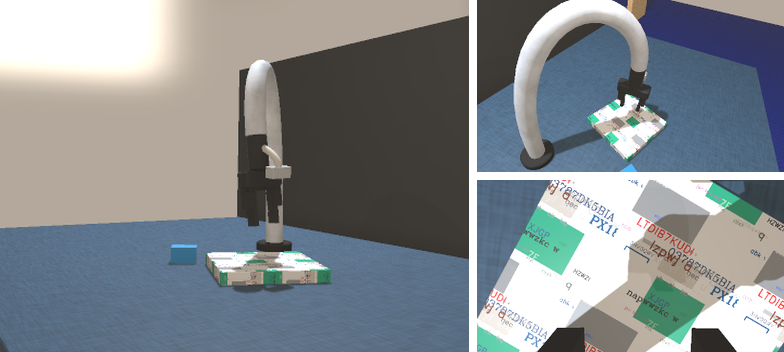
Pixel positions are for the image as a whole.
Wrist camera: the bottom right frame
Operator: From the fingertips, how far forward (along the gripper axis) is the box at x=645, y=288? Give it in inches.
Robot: ~2.9 in.
